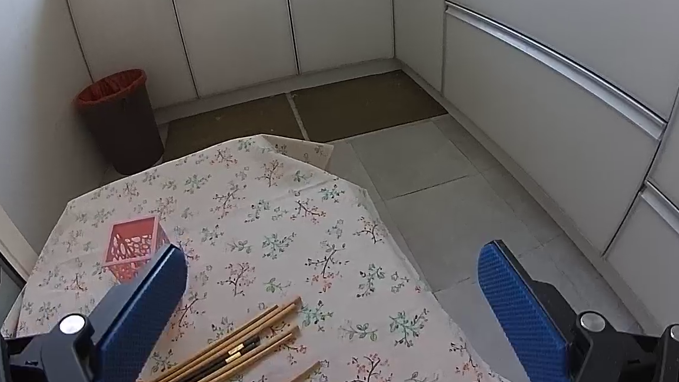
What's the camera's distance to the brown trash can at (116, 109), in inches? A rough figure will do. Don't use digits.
thirty-eight inches
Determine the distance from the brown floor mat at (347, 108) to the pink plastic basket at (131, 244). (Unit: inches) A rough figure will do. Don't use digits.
thirty-nine inches
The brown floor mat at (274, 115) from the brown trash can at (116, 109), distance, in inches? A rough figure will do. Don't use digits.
twenty-two inches
